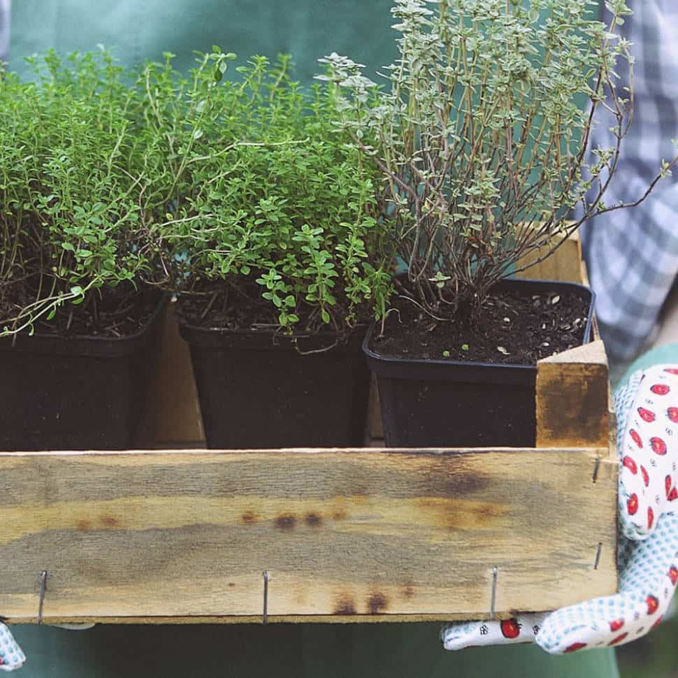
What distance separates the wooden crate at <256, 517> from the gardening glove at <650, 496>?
approx 0.175m
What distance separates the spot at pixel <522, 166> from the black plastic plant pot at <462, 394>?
approx 0.112m
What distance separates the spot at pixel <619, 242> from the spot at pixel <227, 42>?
approx 0.237m
